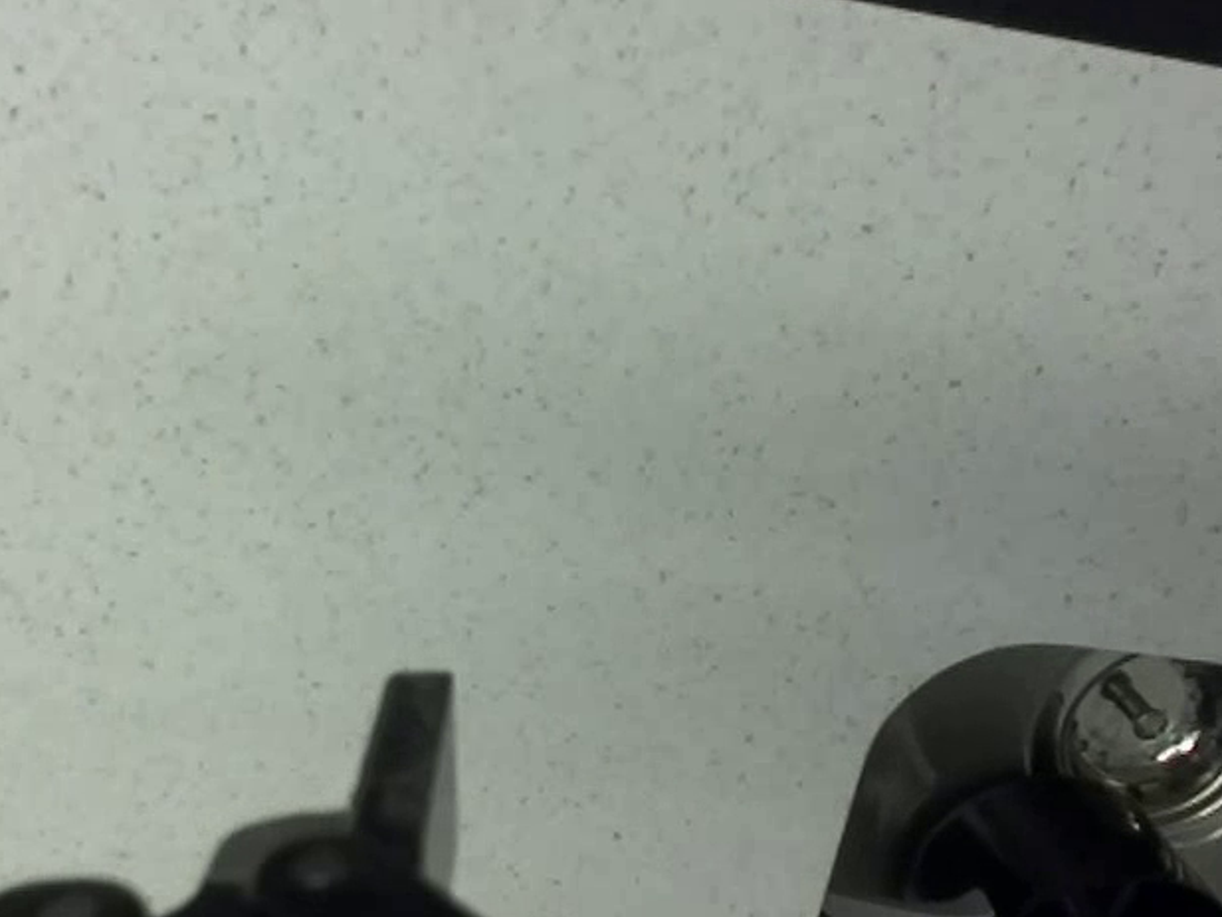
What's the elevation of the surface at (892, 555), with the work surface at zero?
around 0.0 centimetres
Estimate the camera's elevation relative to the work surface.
around 34.4 centimetres
